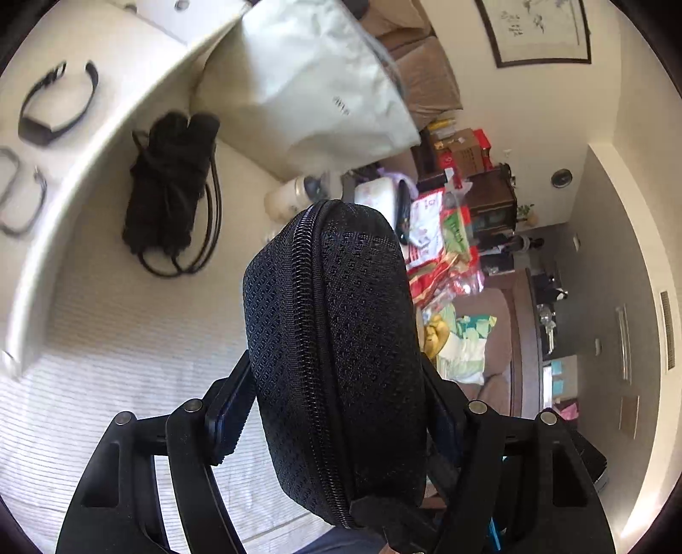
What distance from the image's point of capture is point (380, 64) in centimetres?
23.4

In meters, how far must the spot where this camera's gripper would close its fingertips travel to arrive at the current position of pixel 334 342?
0.05

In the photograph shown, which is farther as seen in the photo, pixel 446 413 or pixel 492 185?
pixel 492 185

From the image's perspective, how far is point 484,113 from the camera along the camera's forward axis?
1.57 metres

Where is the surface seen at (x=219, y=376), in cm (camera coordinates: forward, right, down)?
(23.5, -11.7, 9.3)

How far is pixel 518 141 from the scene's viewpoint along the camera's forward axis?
5.743 ft

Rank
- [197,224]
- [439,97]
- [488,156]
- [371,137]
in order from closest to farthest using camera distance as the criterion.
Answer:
[197,224], [371,137], [439,97], [488,156]

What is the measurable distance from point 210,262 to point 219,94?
0.646ft

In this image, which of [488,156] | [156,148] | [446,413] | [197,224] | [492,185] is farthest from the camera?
[492,185]

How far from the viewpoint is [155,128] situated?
15.6 cm

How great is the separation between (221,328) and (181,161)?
0.17 meters

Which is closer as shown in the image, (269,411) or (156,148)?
(269,411)

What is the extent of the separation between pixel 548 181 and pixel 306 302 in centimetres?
345.7

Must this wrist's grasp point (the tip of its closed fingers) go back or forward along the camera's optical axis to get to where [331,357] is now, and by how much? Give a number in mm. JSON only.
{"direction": "back", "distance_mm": 48}

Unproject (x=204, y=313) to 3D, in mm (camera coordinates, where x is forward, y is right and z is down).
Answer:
(235, -129, 30)

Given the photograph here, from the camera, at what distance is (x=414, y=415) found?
8.3 cm

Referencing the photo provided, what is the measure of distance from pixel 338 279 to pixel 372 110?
295 millimetres

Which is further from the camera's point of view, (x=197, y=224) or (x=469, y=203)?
(x=469, y=203)

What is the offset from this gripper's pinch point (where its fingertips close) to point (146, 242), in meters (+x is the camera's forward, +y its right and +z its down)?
(0.041, -0.152, -0.068)

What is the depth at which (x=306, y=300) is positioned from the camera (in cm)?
8.5

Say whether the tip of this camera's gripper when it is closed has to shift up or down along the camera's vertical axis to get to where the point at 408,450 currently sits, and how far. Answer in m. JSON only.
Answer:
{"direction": "down", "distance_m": 0.026}

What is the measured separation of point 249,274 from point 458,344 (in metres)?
1.49

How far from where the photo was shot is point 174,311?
20.7 centimetres

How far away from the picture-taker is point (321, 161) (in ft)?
1.17

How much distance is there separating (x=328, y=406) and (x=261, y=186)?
32.3 cm

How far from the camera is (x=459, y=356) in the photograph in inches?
55.71

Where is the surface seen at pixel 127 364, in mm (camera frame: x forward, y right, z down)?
(156, -169, 66)
